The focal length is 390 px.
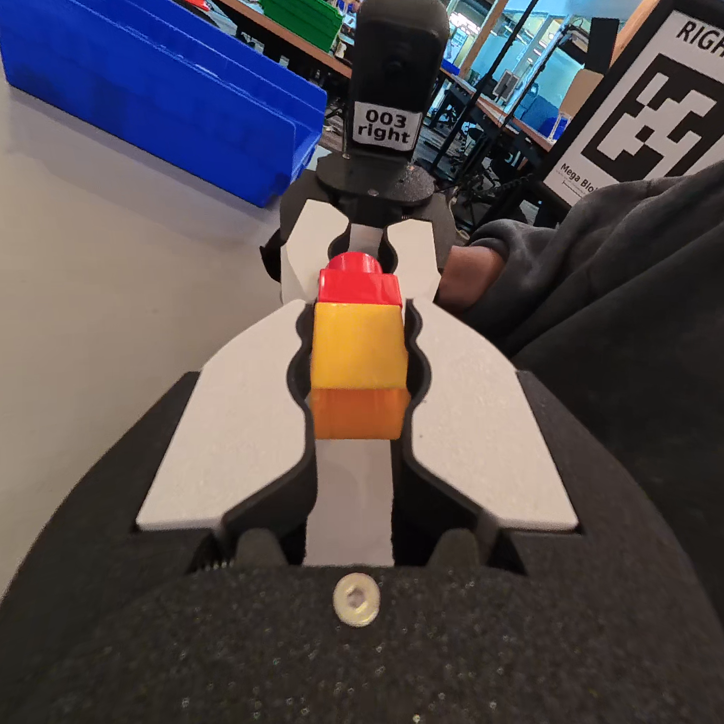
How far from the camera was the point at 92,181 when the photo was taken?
323 mm

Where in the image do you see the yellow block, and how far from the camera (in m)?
(356, 346), 0.127 m

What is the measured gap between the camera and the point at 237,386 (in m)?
0.089

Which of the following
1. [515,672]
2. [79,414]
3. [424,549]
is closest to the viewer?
[515,672]

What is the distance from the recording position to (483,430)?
7.9 cm

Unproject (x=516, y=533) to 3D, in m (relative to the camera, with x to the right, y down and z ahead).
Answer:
(0.024, 0.026, 0.063)

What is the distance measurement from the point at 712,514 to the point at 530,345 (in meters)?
0.198

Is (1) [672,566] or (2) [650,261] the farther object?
(2) [650,261]

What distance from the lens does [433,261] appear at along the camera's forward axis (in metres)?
0.195

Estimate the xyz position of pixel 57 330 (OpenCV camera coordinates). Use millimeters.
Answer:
(-180, -20, 226)

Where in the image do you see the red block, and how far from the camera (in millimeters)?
(359, 287), 142 millimeters

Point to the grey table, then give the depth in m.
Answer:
[52, 294], 0.239 m

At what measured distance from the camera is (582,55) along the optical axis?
7.182 feet

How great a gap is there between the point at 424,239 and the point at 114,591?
0.626ft

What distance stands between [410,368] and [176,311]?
23.0 cm

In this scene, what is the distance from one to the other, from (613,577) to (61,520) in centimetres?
8.4

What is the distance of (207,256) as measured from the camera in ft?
1.081

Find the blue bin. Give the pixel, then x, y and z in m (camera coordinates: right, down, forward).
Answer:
(141, 71), at (-0.201, -0.267, 0.330)

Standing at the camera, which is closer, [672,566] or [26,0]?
[672,566]

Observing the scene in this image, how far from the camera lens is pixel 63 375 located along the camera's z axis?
21.2 centimetres

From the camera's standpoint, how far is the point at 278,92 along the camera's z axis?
500 millimetres
